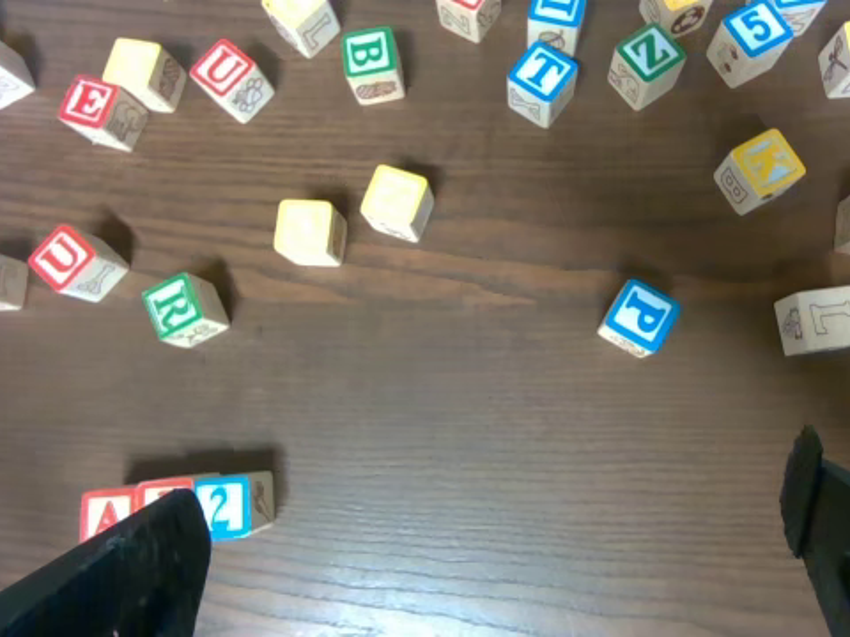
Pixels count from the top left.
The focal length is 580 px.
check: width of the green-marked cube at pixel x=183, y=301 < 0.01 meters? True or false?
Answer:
false
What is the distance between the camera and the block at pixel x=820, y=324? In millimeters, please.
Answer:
290
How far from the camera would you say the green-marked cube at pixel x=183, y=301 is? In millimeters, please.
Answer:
312
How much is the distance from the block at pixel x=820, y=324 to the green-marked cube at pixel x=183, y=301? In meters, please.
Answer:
0.336
